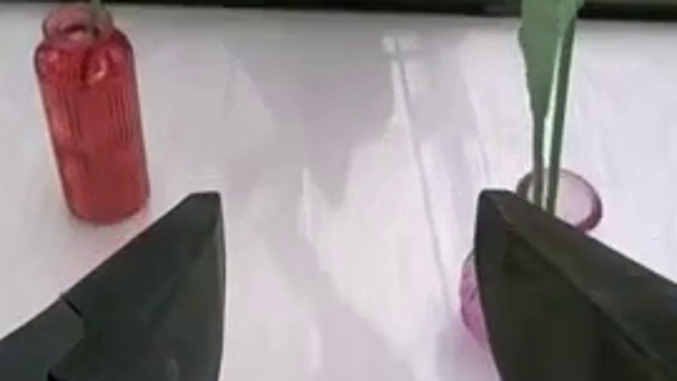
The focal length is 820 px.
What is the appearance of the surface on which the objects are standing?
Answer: A white, glossy, reflective surface.
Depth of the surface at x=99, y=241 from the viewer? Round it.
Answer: 19 inches from the camera.
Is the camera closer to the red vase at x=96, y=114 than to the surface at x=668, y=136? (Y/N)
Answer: Y.
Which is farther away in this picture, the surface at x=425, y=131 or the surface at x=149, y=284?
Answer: The surface at x=425, y=131 sits farther back.
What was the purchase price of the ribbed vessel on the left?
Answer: The purchase price cannot be determined from the photo.
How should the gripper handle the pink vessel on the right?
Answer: Grip gently and keep it upright.
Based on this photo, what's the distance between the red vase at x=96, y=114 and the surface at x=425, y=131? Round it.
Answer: approx 9 inches
